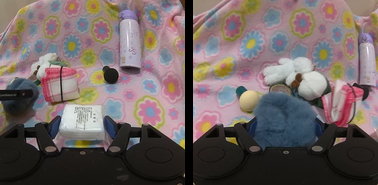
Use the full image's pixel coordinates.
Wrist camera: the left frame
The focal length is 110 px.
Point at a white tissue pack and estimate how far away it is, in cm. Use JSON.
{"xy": [82, 123], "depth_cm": 12.1}
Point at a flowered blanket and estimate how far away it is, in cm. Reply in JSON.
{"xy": [146, 97], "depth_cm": 20.7}
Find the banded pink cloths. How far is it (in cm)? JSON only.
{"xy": [61, 87], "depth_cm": 22.3}
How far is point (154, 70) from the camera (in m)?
0.234
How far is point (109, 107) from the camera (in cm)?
21.3
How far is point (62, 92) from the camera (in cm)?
22.5
